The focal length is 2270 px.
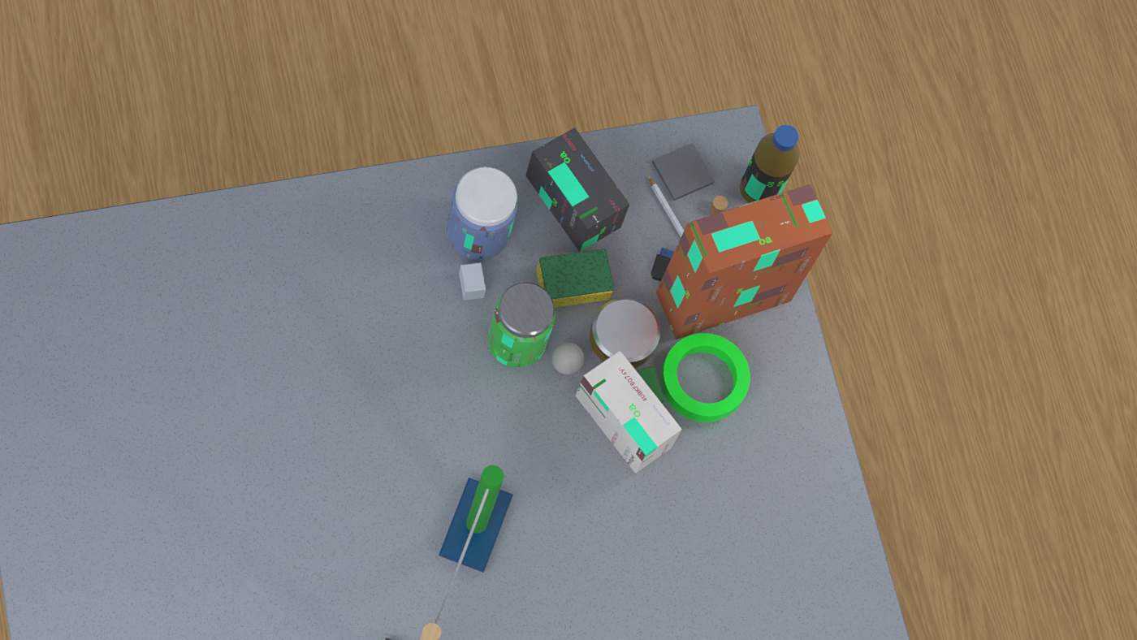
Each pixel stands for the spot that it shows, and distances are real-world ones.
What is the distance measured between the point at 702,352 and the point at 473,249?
0.31m

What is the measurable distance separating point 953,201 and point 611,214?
3.681 ft

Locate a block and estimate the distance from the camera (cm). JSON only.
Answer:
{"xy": [472, 281], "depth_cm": 280.5}

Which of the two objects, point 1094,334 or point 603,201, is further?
point 1094,334

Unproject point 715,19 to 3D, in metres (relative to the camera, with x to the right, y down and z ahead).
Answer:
(0.249, -0.508, 3.830)

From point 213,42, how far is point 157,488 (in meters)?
1.20

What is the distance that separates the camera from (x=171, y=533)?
2.67 m

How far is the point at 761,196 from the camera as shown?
2.90 metres

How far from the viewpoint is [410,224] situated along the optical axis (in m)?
2.85

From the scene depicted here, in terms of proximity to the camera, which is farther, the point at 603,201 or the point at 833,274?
the point at 833,274

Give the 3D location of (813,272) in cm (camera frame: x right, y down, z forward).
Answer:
(39.8, -7.7, 368.6)

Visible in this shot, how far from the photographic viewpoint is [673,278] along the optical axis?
2776mm

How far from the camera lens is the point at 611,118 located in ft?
12.26

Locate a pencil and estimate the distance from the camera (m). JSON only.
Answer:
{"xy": [666, 207], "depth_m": 2.900}

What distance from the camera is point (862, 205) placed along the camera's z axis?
12.275 ft

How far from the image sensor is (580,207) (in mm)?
2810

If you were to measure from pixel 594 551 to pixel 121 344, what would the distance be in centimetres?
62.5

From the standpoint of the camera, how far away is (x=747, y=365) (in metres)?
2.82

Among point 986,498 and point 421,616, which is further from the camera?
point 986,498
